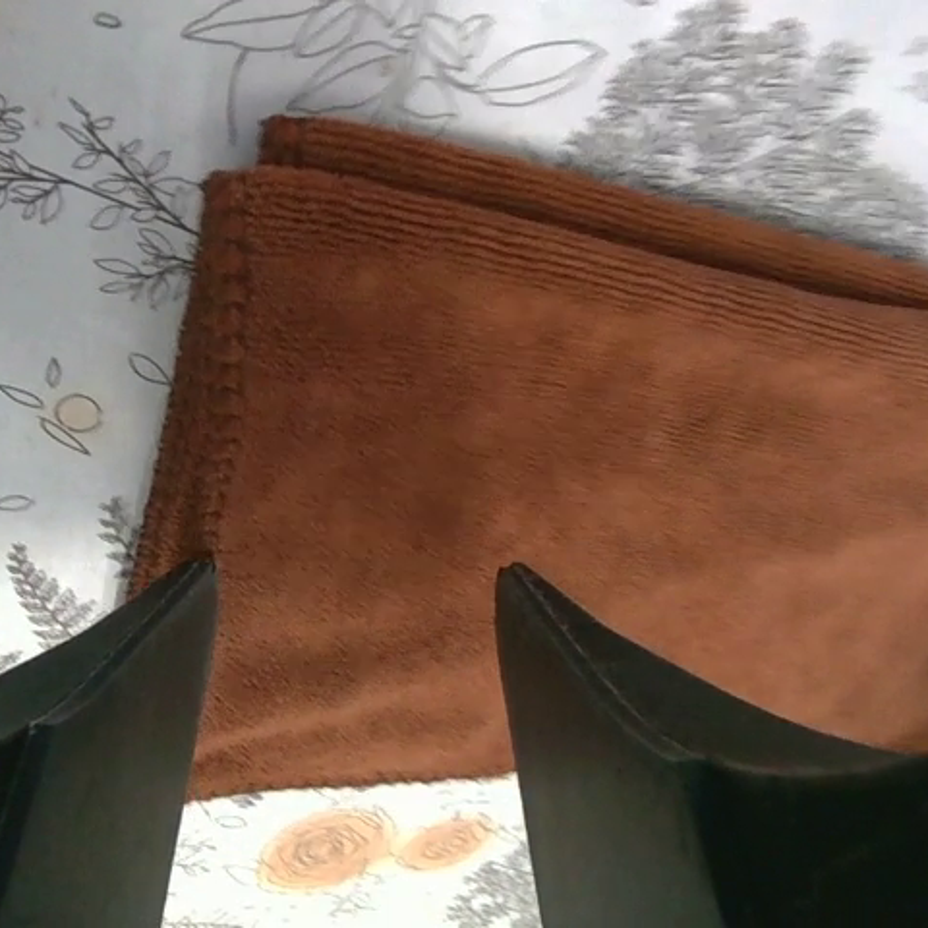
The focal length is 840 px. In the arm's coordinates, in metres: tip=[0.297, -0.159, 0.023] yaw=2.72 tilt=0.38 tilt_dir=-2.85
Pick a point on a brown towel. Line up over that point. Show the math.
Brown towel: pixel (818, 453)
Where the gripper would land: (340, 544)
Error right in the picture: about 0.110 m
Error up in the picture: about -0.001 m
Picture right, in the arm's axes = (cos(yaw), sin(yaw)) = (cos(2.72), sin(2.72)) = (-0.912, 0.409)
Picture up, in the arm's axes = (-sin(yaw), cos(yaw)) = (-0.409, -0.912)
Move = error right * picture right + error up * picture up = 0.110 * (-0.912, 0.409) + (-0.001) * (-0.409, -0.912) = (-0.100, 0.046) m
New position = tip + move = (0.297, -0.159) + (-0.100, 0.046) = (0.197, -0.113) m
Length of the move = sqrt((-0.100)^2 + 0.046^2) = 0.110 m
Lined up before the move (within 0.02 m)? 0.110 >= 0.02, so no
